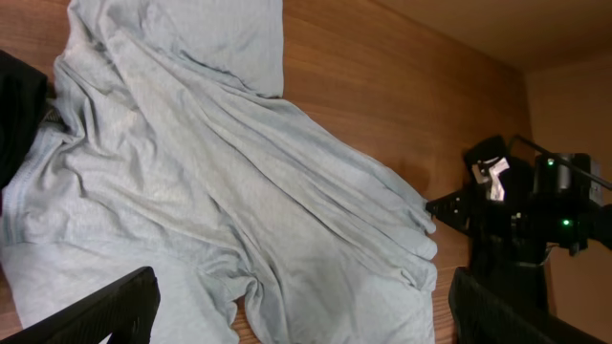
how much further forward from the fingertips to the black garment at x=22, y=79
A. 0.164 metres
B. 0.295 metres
A. 0.164 metres
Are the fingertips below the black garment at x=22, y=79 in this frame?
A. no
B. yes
B. yes
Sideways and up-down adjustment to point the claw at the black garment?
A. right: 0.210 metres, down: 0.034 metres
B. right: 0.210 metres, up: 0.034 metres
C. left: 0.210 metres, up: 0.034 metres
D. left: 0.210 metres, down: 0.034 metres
C. left: 0.210 metres, up: 0.034 metres
